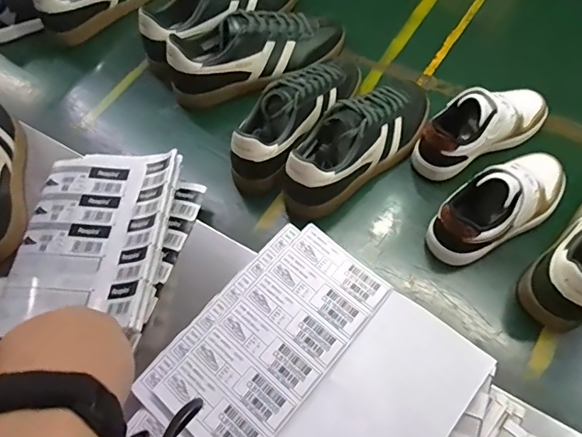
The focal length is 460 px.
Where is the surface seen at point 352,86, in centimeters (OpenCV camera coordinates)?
(8.9, -19.4, 67.5)

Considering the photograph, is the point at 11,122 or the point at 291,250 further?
the point at 11,122

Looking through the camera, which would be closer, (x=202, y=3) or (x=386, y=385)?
(x=386, y=385)

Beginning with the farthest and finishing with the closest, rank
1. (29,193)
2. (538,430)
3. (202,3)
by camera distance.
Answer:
1. (202,3)
2. (29,193)
3. (538,430)

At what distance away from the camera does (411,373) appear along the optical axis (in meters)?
0.469

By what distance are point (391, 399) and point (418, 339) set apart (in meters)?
0.067

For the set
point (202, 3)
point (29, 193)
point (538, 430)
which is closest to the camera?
point (538, 430)

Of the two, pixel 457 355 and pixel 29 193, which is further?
pixel 29 193

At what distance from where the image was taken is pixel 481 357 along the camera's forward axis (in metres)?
0.463

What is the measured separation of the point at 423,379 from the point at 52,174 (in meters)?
0.525

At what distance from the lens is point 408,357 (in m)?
0.478

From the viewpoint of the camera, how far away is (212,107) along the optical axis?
71.0cm

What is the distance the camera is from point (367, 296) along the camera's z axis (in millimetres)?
508

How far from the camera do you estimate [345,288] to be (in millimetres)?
512

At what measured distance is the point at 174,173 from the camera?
57.6 centimetres

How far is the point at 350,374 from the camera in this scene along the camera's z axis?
47.3 cm

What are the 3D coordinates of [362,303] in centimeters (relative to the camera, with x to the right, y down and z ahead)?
(7.8, 9.2, 50.4)

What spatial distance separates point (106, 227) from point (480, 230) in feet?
1.442

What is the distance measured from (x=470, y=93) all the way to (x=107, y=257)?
1.601 feet

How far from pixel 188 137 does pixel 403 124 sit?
32.3cm

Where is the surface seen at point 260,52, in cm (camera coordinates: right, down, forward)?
(-4.6, -24.6, 67.4)

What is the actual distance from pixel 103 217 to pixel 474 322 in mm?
459

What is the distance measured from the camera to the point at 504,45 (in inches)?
30.64
